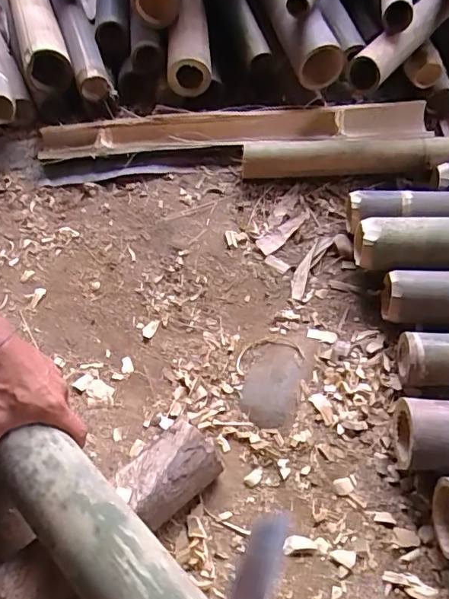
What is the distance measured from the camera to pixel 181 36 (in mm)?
798

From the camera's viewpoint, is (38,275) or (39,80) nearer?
(38,275)

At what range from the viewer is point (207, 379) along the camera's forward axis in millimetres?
609

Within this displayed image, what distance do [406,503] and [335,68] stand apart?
0.646 meters

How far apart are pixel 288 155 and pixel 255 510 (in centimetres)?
52.4

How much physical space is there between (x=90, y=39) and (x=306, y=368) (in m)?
0.707

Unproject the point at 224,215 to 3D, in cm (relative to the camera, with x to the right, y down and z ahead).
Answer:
(-0.1, -13.2, 75.4)

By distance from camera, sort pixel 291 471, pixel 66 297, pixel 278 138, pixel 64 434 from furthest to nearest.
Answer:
pixel 278 138, pixel 66 297, pixel 291 471, pixel 64 434

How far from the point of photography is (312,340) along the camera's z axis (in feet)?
2.055

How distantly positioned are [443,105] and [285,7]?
1.043 ft

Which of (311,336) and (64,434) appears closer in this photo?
(64,434)

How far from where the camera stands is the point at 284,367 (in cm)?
59.8

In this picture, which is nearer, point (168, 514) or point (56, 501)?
point (56, 501)

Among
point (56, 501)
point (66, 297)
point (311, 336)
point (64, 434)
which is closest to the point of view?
point (56, 501)

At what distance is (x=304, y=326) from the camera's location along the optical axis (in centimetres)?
64.7

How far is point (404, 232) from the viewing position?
62.2 cm

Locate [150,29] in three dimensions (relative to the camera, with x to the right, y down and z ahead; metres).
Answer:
(-0.133, -0.485, 0.862)

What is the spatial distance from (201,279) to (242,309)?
0.251 ft

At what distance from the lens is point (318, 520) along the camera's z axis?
1.681ft

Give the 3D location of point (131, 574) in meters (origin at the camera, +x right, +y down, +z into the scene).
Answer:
(-0.075, 0.222, 0.383)

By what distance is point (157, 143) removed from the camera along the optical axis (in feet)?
2.654

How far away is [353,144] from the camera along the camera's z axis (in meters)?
0.761

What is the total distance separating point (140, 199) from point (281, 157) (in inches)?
9.35
